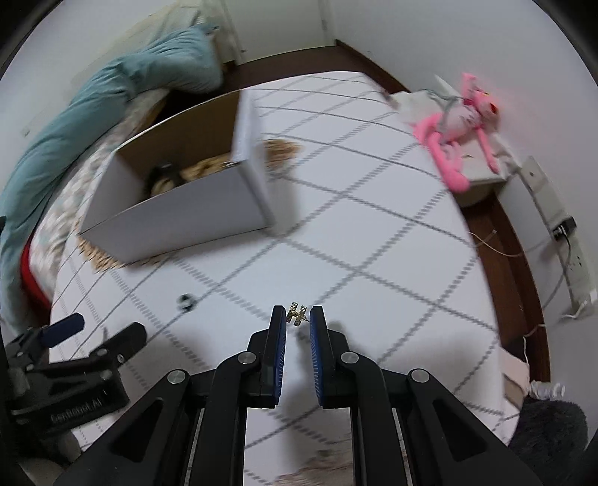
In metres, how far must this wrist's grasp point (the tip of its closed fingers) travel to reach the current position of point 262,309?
0.038

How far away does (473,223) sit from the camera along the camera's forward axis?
585 mm

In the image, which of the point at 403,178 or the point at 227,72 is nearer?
the point at 403,178

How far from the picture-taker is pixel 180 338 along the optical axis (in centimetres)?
15.7

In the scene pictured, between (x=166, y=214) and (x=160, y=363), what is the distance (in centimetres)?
12.0

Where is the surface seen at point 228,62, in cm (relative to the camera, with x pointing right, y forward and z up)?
(-63.2, 150.7, 176.5)

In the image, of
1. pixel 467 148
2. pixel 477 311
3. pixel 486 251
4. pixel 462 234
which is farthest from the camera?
pixel 486 251

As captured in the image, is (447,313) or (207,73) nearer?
(447,313)

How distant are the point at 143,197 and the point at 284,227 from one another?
0.194 meters

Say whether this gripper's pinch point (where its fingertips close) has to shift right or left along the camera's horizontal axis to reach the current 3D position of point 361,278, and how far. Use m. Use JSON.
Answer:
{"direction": "right", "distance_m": 0.043}

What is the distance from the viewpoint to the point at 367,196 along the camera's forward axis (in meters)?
0.181

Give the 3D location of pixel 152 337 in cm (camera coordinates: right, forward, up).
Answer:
(-12.5, 16.1, -7.2)

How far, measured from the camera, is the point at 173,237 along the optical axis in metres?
0.173

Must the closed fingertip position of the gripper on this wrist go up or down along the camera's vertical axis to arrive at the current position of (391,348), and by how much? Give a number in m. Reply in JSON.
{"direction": "down", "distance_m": 0.024}

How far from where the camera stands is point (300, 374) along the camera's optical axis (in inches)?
5.30

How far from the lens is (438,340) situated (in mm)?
126

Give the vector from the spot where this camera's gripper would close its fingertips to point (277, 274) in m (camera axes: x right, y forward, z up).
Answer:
(-0.016, 0.037, 0.022)

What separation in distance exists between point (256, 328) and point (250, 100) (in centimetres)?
18.4

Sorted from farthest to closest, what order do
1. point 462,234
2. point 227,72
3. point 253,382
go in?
point 227,72, point 462,234, point 253,382

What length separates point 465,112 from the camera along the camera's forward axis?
0.431 meters

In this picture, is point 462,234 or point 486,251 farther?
point 486,251

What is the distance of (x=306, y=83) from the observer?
29.0 centimetres

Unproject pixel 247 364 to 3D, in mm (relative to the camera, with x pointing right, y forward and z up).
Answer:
(-17, 70, -37)

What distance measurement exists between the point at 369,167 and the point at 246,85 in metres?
1.577

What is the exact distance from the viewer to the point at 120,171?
199mm

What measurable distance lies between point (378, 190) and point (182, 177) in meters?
0.195

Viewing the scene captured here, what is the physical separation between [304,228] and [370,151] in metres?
0.106
